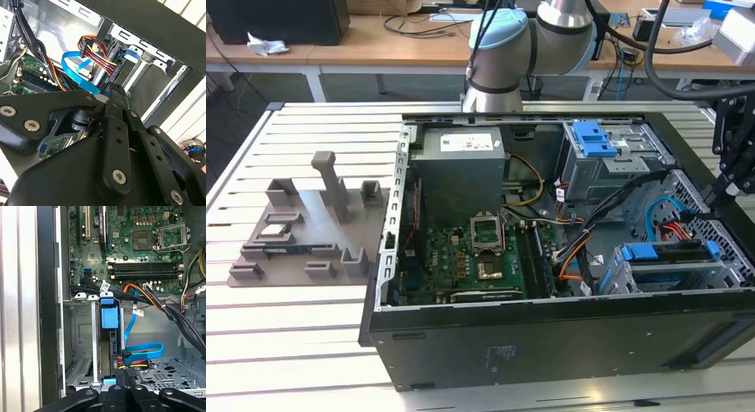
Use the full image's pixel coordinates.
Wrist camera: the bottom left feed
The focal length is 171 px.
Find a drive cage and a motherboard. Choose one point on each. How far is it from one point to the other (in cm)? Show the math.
Drive cage: at (94, 335), depth ≈ 22.4 cm
Motherboard: at (141, 244), depth ≈ 36.7 cm
Offset in the image plane ≈ 19.5 cm
Depth offset = 36.7 - 22.4 = 14.3 cm
Straight-line distance = sqrt(offset in the image plane^2 + depth offset^2) = sqrt(19.5^2 + 14.3^2) = 24.2 cm
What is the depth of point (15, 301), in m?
0.375
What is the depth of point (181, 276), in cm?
34.9
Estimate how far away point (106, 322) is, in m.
0.223
